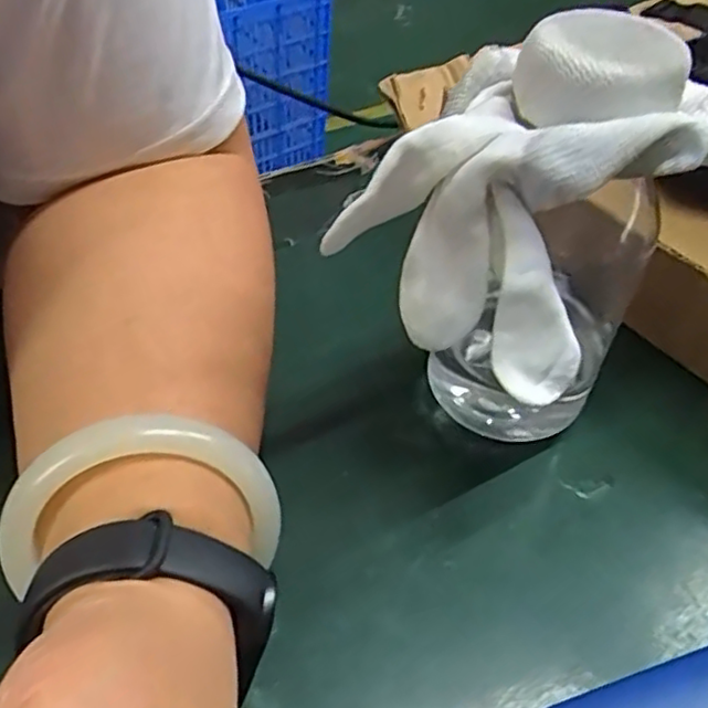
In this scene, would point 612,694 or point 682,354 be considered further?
point 682,354

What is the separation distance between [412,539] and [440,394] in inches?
2.41

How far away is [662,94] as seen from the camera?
186mm

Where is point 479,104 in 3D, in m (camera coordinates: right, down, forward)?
(0.036, -0.072, 0.209)

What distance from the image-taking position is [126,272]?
233 millimetres

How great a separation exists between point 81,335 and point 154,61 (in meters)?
0.095

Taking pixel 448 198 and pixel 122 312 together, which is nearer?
pixel 448 198

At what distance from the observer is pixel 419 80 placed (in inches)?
16.03

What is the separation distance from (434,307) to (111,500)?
0.354ft

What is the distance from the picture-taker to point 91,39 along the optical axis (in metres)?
0.222

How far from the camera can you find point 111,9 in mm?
221

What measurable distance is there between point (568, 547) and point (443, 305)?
107 mm

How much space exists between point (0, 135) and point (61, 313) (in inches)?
2.51

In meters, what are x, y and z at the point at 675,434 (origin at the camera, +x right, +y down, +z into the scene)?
(0.131, 0.033, 0.295)

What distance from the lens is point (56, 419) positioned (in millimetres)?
221

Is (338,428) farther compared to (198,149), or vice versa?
(338,428)

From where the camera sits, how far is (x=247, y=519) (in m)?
0.202

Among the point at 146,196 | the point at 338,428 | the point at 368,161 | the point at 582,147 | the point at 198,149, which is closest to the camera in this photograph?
the point at 582,147

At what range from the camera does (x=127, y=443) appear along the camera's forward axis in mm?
197

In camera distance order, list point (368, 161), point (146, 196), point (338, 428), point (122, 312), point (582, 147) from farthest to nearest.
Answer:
point (368, 161) > point (338, 428) > point (146, 196) > point (122, 312) > point (582, 147)

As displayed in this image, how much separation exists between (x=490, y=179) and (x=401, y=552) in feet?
0.431

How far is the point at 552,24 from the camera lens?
194 mm

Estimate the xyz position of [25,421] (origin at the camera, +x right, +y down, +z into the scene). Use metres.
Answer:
(-0.107, 0.022, 0.236)
